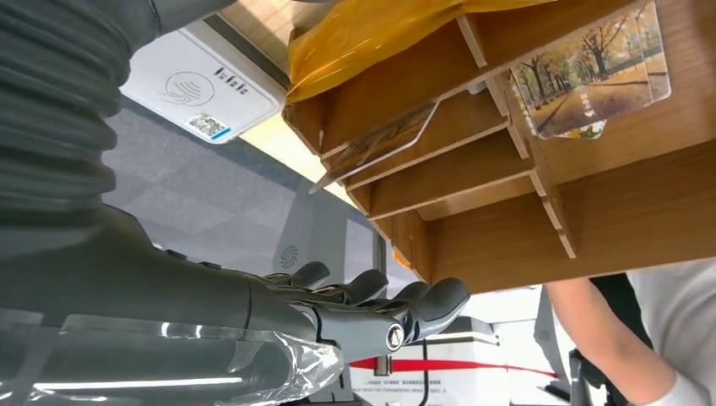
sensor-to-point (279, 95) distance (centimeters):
25
